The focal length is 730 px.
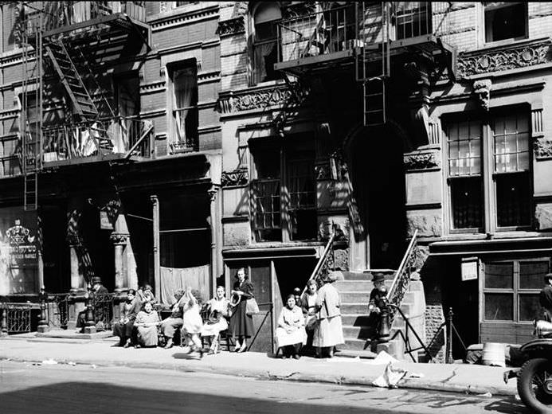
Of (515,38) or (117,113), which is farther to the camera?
(117,113)

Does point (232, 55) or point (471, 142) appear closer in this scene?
point (471, 142)

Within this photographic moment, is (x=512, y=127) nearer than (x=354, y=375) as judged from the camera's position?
No

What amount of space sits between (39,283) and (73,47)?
25.0 feet

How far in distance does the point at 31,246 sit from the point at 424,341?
14.1 m

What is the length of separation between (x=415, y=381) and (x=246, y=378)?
3296 mm

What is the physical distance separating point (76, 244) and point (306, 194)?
826 centimetres

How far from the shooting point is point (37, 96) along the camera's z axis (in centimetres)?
2362

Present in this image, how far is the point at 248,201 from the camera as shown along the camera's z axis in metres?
19.6

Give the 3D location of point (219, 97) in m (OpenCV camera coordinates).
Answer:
(-1.55, -3.00, 20.03)

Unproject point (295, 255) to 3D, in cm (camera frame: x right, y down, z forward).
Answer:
(50, 121, 1839)

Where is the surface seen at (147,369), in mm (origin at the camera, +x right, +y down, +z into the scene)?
(-2679, 3403, 15297)

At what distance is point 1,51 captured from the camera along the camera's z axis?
25.5 meters

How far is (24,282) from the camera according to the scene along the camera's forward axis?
968 inches

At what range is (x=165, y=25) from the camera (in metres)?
21.3

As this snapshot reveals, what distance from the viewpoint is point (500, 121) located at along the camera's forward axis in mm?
16062

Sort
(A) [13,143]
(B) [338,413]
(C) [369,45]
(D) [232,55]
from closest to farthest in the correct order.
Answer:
(B) [338,413], (C) [369,45], (D) [232,55], (A) [13,143]

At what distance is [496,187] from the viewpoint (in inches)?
634

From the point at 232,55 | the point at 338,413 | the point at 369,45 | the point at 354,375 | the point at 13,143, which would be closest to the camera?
the point at 338,413

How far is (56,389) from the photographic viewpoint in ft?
40.4

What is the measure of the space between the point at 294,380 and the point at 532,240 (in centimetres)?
585

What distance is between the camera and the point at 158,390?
12.0 meters

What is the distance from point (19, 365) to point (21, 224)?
8900 mm
